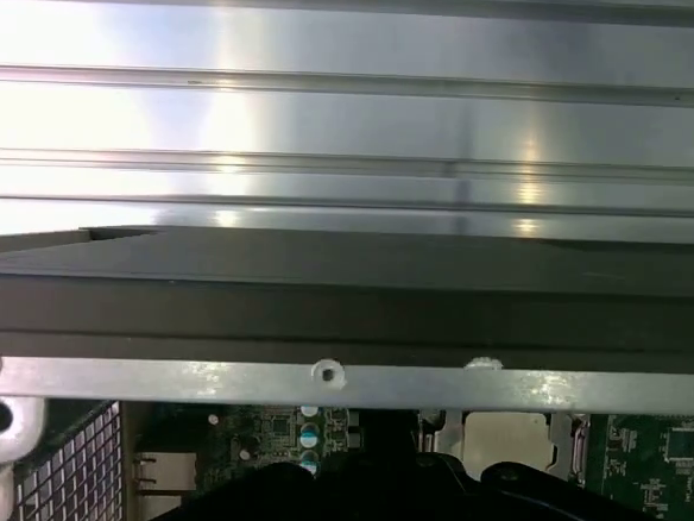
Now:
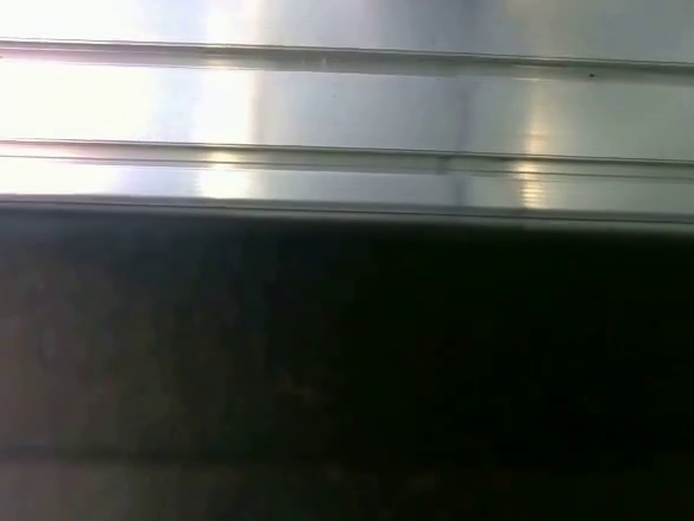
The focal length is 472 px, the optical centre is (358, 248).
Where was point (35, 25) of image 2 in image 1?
[240, 59]
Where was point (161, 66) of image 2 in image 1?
[341, 92]
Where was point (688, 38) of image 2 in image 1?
out of view
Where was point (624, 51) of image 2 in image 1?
out of view
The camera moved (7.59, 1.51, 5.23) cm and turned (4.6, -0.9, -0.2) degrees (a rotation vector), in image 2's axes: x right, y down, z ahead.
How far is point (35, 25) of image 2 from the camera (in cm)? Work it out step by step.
Match in image 1: (240, 59)
Lens distortion: small
With the camera's turn undone = (240, 59) rotated by (-4.6, 0.9, 0.2) degrees = (252, 102)
Shift in x = 252 - 35 = 217 px
Pixels from centre = 252 - 358 = -106 px
Depth = (focal length × move right - pixels from centre × move ahead) / shift = (472 × 7.59 - (-106) × 5.23) / 217 = (3582.48 - (-554.38)) / 217 = 4136.86 / 217 = 19.1 cm
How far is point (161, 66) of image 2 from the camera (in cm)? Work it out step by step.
Match in image 1: (341, 92)
Lens distortion: small
With the camera's turn undone = (341, 92) rotated by (-4.6, 0.9, 0.2) degrees = (349, 133)
Shift in x = 349 - 161 = 188 px
Pixels from centre = 349 - 358 = -9 px
Depth = (focal length × move right - pixels from centre × move ahead) / shift = (472 × 7.59 - (-9) × 5.23) / 188 = (3582.48 - (-47.07)) / 188 = 3629.55 / 188 = 19.3 cm
